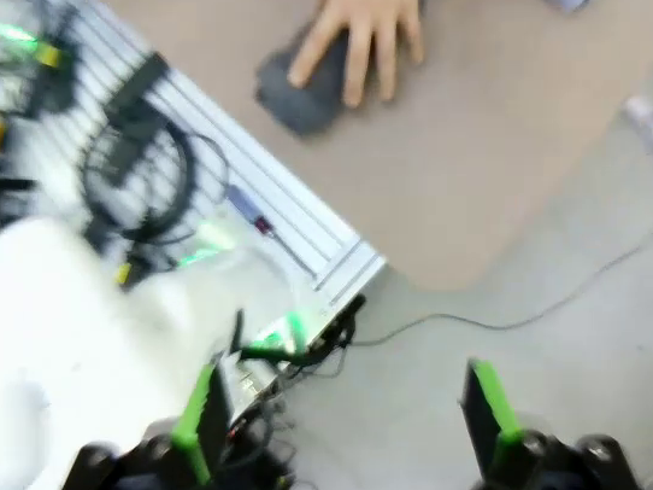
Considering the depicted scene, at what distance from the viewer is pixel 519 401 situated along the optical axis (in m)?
1.293

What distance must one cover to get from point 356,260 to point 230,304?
0.690ft

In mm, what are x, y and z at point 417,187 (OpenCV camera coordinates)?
(95, -60, 451)

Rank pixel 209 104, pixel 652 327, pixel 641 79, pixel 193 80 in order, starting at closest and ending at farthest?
pixel 641 79 → pixel 193 80 → pixel 209 104 → pixel 652 327

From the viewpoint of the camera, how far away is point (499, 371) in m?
1.307

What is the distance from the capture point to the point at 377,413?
4.613 feet

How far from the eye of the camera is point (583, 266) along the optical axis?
1231 mm

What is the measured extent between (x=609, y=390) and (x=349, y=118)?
136.3 centimetres

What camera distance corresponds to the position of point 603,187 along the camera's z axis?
1.201 meters

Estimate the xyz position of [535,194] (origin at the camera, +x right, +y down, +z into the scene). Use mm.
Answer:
(219, -53, 423)

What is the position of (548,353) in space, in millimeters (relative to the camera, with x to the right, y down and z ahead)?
(719, 353, 1267)

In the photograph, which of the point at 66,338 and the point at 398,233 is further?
the point at 398,233

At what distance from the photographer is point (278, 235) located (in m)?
0.629

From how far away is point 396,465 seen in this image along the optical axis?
55.14 inches

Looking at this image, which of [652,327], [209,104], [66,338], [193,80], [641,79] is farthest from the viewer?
[652,327]

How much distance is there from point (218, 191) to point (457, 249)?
14.87 inches

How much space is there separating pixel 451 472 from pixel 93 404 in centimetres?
141.0

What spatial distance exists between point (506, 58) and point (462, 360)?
1107mm

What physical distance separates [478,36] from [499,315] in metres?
1.057

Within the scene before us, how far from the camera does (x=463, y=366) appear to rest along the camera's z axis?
1.333 meters

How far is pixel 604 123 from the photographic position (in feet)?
1.313

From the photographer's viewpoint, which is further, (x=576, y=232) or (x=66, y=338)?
(x=576, y=232)

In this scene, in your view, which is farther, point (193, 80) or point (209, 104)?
point (209, 104)
